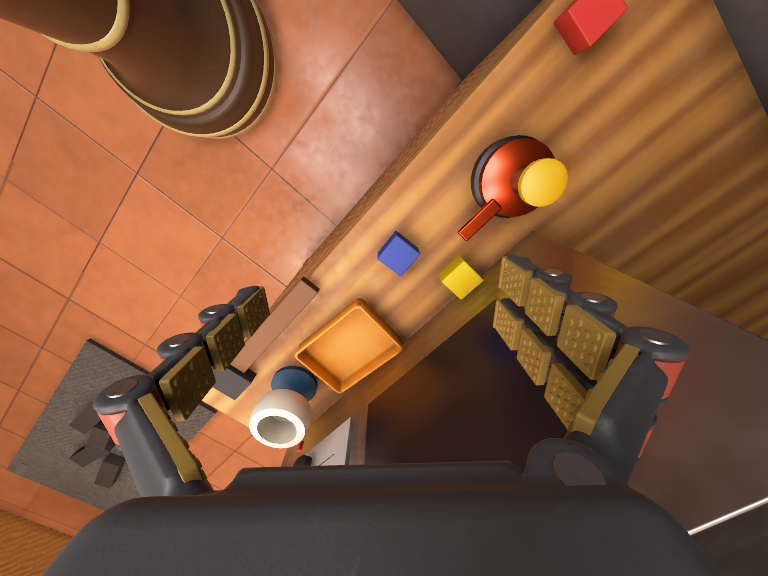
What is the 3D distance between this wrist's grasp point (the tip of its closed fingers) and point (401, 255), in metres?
0.279

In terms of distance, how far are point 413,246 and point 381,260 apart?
0.054 metres

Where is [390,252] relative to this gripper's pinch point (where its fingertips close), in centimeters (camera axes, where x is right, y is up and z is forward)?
(1.1, 5.8, 27.0)

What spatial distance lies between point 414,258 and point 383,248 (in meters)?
0.051

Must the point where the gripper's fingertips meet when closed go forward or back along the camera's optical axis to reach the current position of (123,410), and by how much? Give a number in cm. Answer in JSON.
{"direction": "back", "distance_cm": 8.3}

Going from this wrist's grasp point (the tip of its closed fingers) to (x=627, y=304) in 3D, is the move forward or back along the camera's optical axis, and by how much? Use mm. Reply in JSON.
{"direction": "forward", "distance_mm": 92}

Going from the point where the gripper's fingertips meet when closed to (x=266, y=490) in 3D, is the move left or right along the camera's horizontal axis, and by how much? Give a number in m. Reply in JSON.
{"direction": "left", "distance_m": 0.018}

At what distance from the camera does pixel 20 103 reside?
111.5 centimetres

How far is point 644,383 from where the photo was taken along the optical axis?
0.236 feet

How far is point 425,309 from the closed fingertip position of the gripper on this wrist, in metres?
0.358

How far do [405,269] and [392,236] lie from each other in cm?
5.5

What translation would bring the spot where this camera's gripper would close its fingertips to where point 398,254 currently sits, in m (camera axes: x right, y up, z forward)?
(0.023, 0.055, 0.271)

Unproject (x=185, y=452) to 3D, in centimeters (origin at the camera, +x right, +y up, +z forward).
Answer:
(-4.8, -4.0, 7.0)

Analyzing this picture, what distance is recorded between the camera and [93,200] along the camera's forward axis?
1261mm

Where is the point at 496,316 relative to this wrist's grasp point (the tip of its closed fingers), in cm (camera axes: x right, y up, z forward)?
(6.7, -1.2, 0.1)

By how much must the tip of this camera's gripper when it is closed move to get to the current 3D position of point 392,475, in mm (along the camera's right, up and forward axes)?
(3, -29, -117)

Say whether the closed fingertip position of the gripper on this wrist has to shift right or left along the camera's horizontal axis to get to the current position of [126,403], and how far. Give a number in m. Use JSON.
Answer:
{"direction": "left", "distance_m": 0.075}

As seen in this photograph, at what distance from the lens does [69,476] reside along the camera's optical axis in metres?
1.958

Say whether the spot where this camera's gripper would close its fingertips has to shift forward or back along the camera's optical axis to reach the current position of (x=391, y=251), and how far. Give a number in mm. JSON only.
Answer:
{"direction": "forward", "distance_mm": 269}

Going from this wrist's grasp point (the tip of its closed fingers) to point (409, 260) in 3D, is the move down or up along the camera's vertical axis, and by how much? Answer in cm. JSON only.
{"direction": "up", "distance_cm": 4.7}
